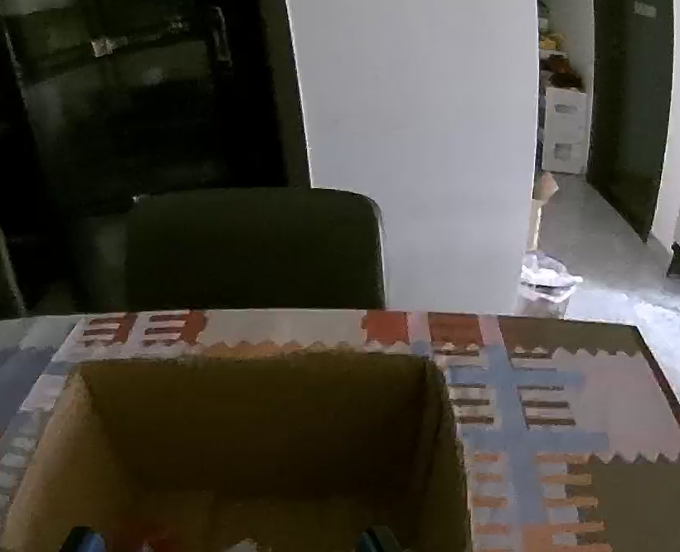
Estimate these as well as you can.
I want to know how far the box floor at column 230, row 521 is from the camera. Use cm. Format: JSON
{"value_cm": 35.2}
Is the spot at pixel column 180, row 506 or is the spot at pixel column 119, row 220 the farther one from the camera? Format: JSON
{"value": "spot at pixel column 119, row 220"}
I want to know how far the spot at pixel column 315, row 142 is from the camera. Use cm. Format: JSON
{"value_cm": 128.8}
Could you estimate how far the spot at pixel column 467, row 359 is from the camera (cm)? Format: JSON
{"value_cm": 53.6}
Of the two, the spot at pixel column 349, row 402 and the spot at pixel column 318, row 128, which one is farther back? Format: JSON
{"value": "spot at pixel column 318, row 128"}
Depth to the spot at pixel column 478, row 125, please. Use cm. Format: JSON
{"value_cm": 125.5}
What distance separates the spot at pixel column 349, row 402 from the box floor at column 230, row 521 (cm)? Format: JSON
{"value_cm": 14.4}
